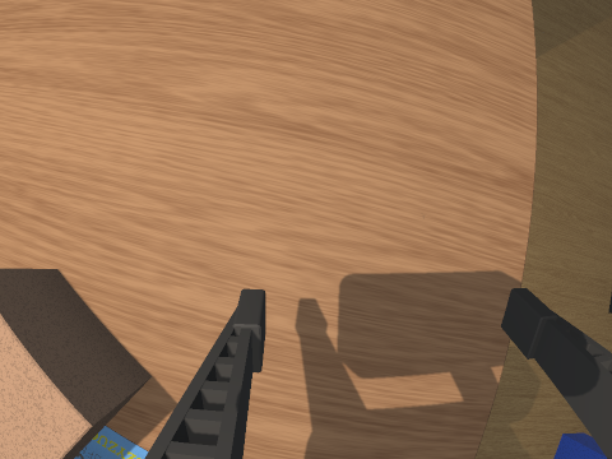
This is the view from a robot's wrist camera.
Estimate depth: the surface at <490, 145>. around 0.200m
Estimate depth: the box at <23, 369>. around 0.106m
Estimate depth: the surface at <207, 174>. around 0.188m
Estimate depth: the surface at <519, 245>. around 0.195m
Estimate depth: the surface at <534, 256>. around 1.180m
Estimate depth: the surface at <418, 157>. around 0.196m
